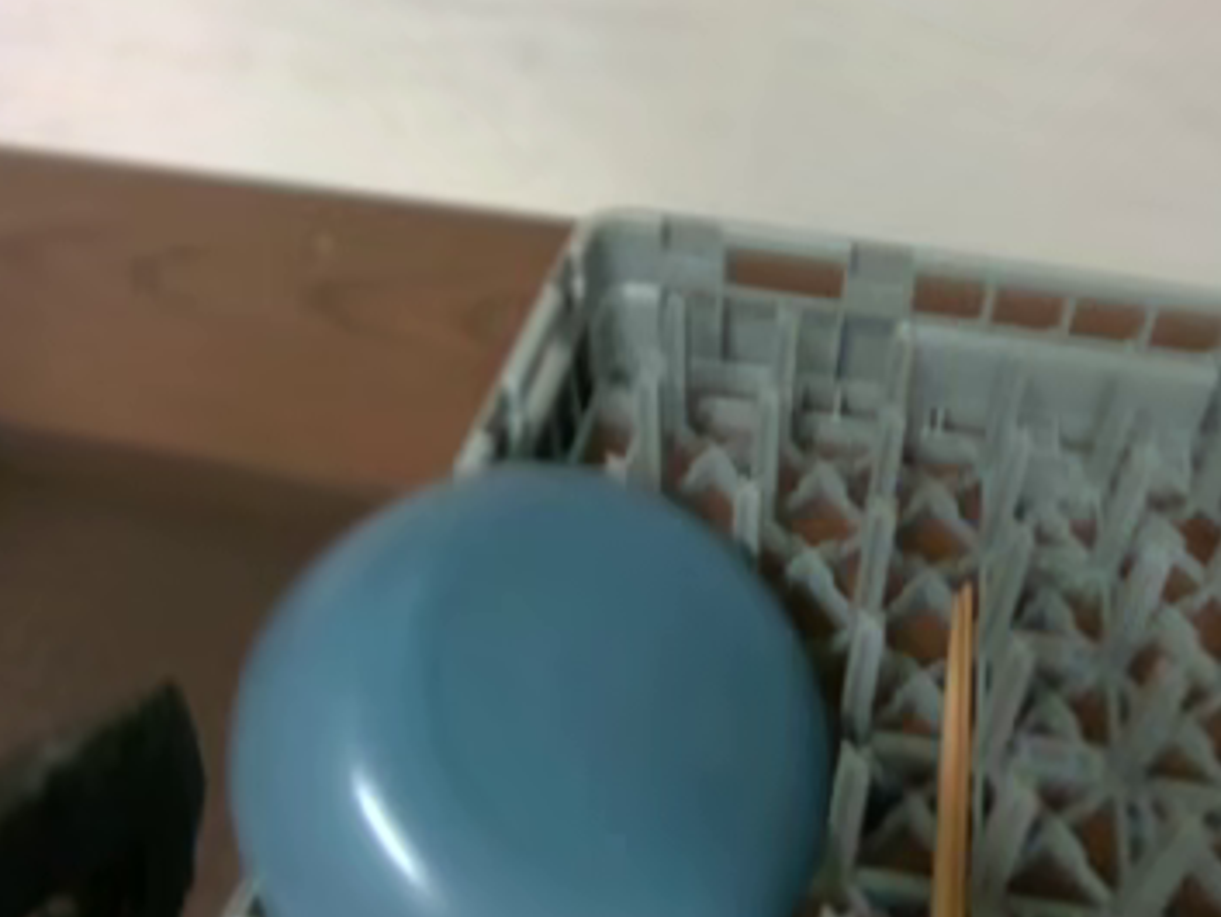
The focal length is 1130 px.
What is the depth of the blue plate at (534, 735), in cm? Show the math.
Real span ≈ 18.3 cm
Opposite edges: (233, 726), (824, 726)
Span in the image = 824 - 233 = 591 px
Distance = focal length · real span / span in the image = 1130 · 18.3 / 591 = 35.0 cm
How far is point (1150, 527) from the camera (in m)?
0.538
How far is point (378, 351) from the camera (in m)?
0.617
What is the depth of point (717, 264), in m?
0.568
